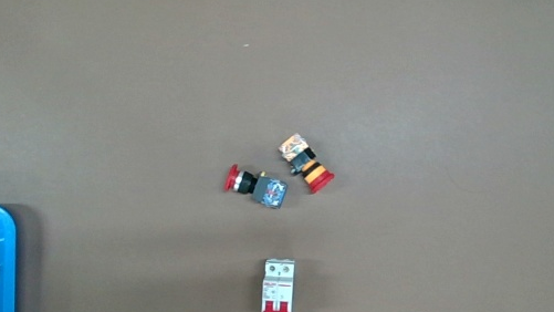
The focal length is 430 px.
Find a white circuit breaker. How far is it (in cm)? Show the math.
Position in the image: (278, 288)
Edges: (262, 291), (292, 292)
Size in pixels = √((292 − 262)² + (292 − 291)²) = 30 px
True size ≈ 3.6 cm
Distance from the camera = focal length × true size / size in pixels = 430 × 3.6 / 30 = 51.6 cm
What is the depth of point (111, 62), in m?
0.58
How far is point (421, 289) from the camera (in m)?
0.58
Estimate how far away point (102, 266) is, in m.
0.58
